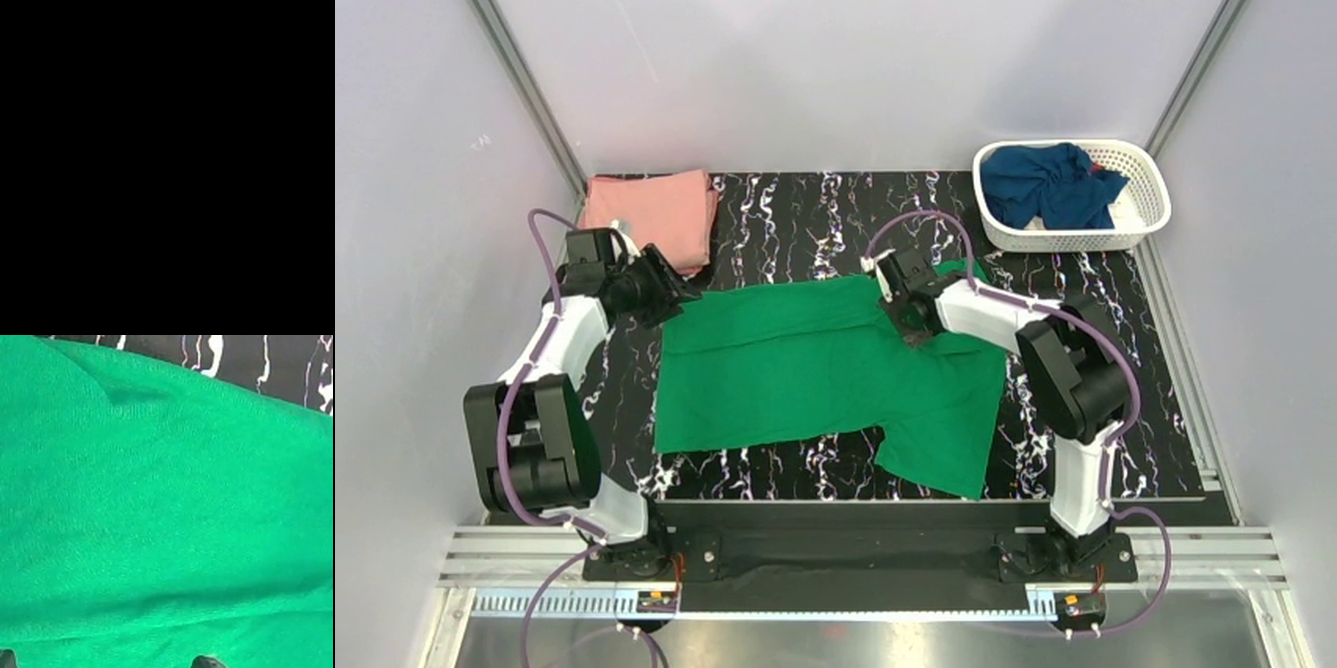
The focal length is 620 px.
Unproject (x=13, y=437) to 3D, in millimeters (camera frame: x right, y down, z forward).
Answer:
(-58, -24, 236)

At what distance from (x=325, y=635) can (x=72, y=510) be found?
220 mm

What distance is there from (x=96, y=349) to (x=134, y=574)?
10.0 centimetres

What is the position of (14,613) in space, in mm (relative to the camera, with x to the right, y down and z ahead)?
(-63, 46, 248)

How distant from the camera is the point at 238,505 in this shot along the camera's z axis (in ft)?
1.06

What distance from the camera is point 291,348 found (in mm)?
340

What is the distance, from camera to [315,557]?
14.63 inches

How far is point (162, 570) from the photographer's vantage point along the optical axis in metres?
0.30

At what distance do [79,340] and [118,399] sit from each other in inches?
1.08

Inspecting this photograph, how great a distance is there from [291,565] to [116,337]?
0.17 meters

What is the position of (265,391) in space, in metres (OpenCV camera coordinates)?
(0.050, -0.055, 0.333)

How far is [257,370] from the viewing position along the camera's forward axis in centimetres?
32.7

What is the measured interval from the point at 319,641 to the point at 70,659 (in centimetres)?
19.2

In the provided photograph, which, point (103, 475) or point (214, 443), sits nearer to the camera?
point (103, 475)

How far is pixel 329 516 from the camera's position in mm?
374

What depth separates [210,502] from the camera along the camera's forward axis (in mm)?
311

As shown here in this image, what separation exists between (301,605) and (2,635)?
0.628ft

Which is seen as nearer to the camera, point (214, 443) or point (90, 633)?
point (90, 633)

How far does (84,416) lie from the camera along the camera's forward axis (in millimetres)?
255

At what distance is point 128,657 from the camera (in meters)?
0.30
